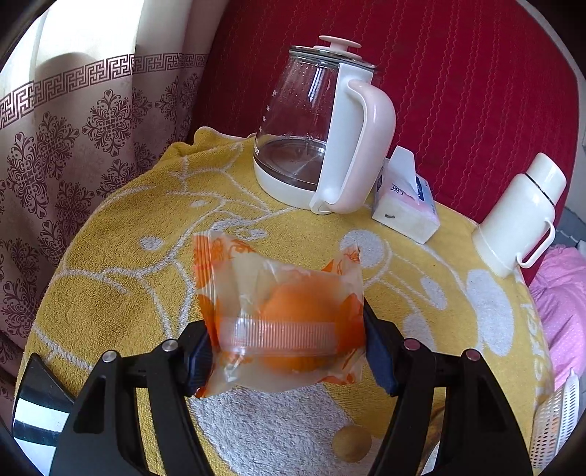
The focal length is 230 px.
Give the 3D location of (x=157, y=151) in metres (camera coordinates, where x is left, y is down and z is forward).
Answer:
(0.378, -0.258, 0.523)

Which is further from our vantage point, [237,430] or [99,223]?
[99,223]

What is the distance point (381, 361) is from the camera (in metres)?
0.073

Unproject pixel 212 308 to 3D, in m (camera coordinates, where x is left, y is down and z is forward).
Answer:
(0.031, 0.026, 0.082)

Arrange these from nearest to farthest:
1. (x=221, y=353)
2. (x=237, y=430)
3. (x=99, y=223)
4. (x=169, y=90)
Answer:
(x=221, y=353)
(x=237, y=430)
(x=99, y=223)
(x=169, y=90)

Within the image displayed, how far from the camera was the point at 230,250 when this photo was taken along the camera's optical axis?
0.094 metres

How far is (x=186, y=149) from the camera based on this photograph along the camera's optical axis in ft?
0.886

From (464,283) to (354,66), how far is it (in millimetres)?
298

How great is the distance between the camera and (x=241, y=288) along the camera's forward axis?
85 millimetres

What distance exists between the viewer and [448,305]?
8.08 inches

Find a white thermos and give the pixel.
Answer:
(520, 216)

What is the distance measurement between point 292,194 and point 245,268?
0.181 metres

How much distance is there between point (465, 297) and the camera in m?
0.222

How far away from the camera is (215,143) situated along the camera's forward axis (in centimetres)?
28.1

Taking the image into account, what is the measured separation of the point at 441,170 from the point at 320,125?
0.619 meters

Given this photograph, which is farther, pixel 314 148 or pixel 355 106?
pixel 314 148

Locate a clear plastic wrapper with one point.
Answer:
[282,319]

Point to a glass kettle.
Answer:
(322, 132)

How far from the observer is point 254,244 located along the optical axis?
0.676 feet

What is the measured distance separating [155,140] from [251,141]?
39.2cm

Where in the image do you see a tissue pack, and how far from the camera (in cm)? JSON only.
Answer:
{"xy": [403, 205], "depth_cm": 25.8}
